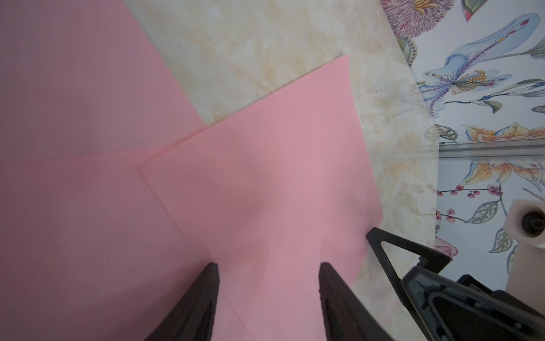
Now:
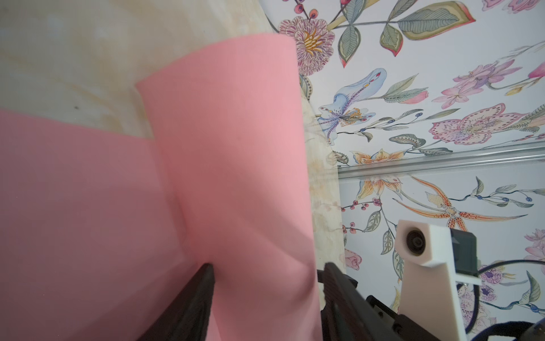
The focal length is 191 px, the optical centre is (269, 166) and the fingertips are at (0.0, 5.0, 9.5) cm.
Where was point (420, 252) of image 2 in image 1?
[538, 233]
